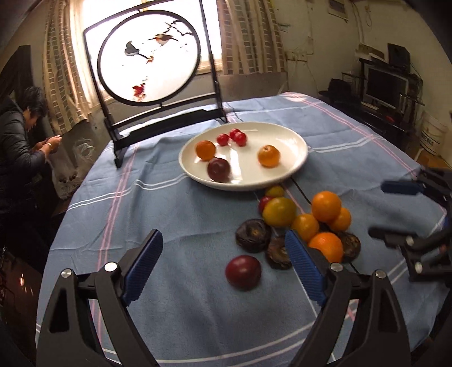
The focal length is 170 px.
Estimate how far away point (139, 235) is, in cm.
23.5
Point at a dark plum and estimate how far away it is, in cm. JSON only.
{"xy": [218, 169], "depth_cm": 27.9}
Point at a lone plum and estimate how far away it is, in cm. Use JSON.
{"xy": [243, 272], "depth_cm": 15.5}
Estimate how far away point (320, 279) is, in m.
0.061
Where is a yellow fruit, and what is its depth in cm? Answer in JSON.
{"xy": [279, 212], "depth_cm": 19.2}
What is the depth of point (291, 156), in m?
0.327
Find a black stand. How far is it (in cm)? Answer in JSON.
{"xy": [150, 56], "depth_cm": 34.5}
